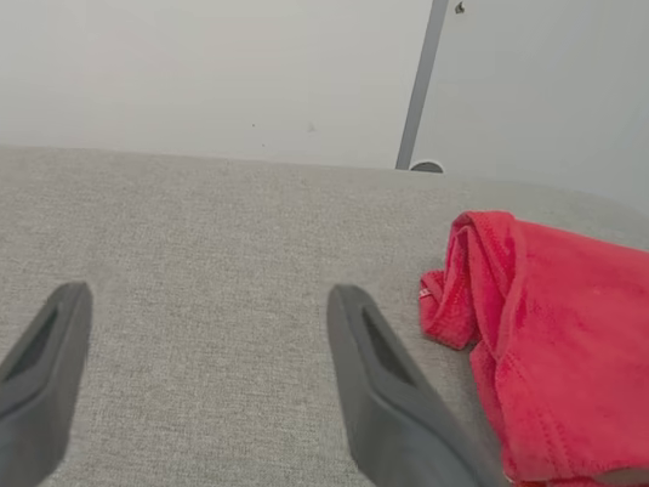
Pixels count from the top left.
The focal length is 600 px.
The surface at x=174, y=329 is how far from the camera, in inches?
Around 11.4 inches
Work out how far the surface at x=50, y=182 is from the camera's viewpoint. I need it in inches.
Around 15.3 inches
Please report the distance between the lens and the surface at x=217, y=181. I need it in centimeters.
Around 42.5 centimeters
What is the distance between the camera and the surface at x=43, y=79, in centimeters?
Around 60.5 centimeters
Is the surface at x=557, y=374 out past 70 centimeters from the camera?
No
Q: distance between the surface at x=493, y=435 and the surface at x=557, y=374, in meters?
Around 0.037 meters
